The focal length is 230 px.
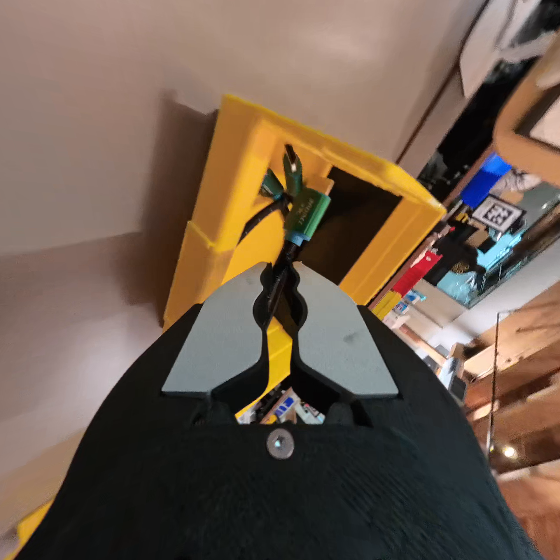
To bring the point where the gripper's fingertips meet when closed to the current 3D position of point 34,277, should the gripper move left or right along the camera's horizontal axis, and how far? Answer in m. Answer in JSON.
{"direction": "left", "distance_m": 0.124}

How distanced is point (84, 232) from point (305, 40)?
0.164 metres

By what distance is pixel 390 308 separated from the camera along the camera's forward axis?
5.924 ft

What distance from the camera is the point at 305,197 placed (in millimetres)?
119

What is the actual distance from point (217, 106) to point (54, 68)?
67mm

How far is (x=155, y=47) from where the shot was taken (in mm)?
96

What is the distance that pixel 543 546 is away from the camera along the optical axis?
2386 millimetres

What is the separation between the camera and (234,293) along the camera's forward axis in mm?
101

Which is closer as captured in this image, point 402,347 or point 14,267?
point 402,347

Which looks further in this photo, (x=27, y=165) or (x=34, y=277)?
(x=34, y=277)

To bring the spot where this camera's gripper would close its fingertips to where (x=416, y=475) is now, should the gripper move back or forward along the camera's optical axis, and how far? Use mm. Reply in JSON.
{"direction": "back", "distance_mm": 99}

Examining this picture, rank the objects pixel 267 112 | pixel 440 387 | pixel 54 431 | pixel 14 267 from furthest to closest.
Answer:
pixel 54 431
pixel 14 267
pixel 267 112
pixel 440 387

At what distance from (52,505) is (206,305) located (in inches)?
2.40

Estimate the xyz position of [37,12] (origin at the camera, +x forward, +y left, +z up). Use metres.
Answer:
(0.073, 0.075, 0.083)

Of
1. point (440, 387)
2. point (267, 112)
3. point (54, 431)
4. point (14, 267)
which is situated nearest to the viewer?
point (440, 387)

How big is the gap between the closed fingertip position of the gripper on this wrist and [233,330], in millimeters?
69

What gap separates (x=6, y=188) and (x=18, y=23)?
0.179 feet

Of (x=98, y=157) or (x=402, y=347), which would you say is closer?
(x=402, y=347)

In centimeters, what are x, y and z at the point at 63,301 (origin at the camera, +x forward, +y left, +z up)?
(13.7, 12.6, -1.2)

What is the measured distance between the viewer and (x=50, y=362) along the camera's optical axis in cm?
15.9

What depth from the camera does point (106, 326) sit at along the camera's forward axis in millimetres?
172

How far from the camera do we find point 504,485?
2787mm

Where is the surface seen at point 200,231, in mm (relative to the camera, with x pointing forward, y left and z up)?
(125, 43, 26)

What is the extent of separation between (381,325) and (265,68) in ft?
0.493

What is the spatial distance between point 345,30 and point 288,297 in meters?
0.224

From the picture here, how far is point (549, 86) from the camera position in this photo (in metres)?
0.220

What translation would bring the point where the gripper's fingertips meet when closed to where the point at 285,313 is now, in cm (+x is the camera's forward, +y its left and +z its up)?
(14.9, -0.7, -5.0)
